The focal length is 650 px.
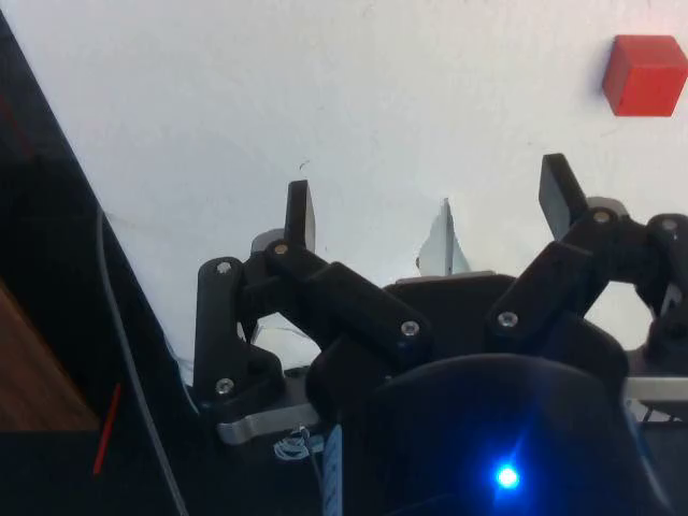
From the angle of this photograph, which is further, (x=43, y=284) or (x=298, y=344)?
(x=43, y=284)

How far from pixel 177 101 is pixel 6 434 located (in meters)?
0.788

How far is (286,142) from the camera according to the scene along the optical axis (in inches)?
25.38

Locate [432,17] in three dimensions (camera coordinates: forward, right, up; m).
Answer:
(0.547, 0.072, 0.210)

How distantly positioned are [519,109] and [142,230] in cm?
42.7

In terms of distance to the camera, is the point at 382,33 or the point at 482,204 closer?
the point at 382,33

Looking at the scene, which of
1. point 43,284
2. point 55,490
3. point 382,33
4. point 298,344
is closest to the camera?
point 382,33

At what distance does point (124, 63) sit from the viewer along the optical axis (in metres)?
0.586

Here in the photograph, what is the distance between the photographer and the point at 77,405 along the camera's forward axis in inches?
42.13

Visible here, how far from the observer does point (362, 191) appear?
692mm

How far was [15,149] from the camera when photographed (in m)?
1.599

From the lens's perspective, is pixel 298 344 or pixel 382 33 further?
pixel 298 344

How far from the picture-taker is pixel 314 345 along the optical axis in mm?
892

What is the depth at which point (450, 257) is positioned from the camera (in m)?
0.761

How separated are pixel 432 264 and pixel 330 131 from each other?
0.723 ft

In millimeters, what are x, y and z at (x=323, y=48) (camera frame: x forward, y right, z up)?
(570, -20, 192)

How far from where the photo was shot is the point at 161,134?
64.2 cm

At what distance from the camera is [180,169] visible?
67.4 centimetres

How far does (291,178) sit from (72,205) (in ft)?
3.242

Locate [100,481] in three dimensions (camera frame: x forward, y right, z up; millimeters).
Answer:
(1063, -396, -341)

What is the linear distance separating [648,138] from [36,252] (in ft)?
4.035

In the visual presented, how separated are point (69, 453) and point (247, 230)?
23.97 inches

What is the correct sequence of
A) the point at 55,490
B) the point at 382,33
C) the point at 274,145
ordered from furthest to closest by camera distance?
the point at 55,490 → the point at 274,145 → the point at 382,33
